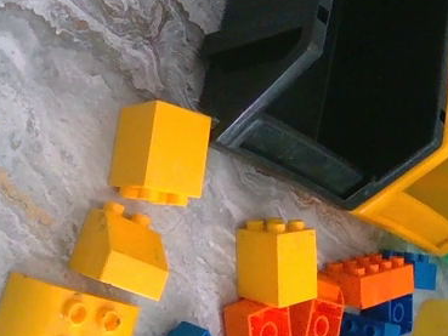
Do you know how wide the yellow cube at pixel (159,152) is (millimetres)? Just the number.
43
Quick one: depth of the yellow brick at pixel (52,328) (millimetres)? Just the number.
187
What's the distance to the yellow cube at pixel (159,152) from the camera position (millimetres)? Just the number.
206
